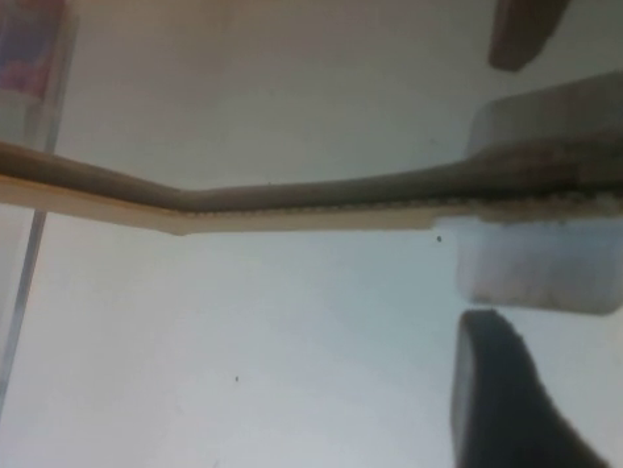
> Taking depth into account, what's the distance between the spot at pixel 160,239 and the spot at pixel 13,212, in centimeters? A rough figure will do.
Looks like 37 cm.
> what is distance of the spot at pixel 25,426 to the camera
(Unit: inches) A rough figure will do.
Approximately 28 in.
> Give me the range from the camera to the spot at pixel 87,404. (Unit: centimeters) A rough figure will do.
The spot at pixel 87,404 sits about 62 cm away.
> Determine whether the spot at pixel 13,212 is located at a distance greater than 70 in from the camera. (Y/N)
N
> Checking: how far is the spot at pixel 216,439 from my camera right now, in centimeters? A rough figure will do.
Looks like 47 cm.
